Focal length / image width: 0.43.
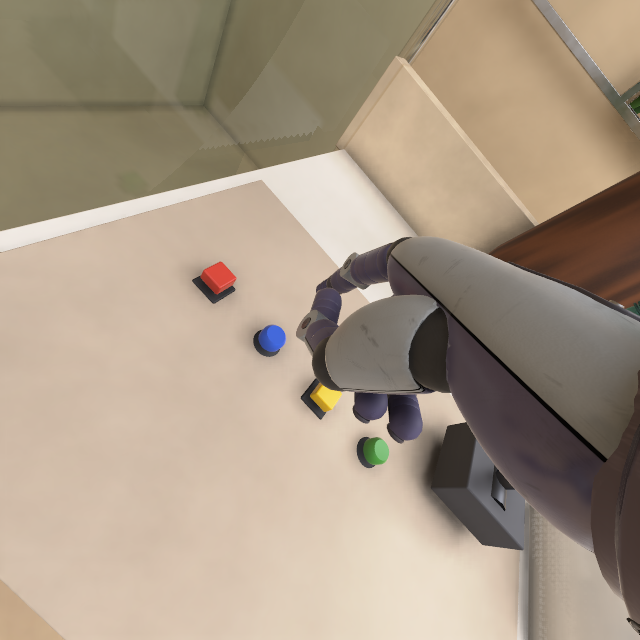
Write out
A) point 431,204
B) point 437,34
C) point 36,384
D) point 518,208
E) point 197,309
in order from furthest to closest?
1. point 437,34
2. point 431,204
3. point 518,208
4. point 197,309
5. point 36,384

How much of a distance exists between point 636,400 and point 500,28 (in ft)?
5.042

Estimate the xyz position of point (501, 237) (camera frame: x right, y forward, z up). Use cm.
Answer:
(34.9, 55.9, 15.9)

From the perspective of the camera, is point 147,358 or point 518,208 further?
point 518,208

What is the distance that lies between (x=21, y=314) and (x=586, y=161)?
62.75 inches

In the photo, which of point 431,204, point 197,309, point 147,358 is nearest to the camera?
point 147,358

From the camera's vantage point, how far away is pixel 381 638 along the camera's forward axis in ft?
0.791

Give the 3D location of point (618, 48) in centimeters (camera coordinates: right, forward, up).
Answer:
(94.0, 91.6, 85.5)

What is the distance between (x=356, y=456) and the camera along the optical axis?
0.304 meters

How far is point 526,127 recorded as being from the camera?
1114mm

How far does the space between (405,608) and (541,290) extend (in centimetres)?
33.4

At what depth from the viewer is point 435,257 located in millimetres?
96

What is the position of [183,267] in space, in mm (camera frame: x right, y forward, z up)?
(-136, 289, 52)

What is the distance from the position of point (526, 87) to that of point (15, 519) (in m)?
1.605

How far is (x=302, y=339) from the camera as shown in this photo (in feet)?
0.510

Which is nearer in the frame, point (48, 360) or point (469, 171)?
point (48, 360)

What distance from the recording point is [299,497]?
25.4cm

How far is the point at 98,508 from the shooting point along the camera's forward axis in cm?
18.4

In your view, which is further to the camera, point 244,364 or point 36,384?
point 244,364

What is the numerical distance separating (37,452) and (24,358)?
2.47 inches

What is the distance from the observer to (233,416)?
253mm

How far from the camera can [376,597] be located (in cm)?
25.3

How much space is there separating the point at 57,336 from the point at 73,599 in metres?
0.160
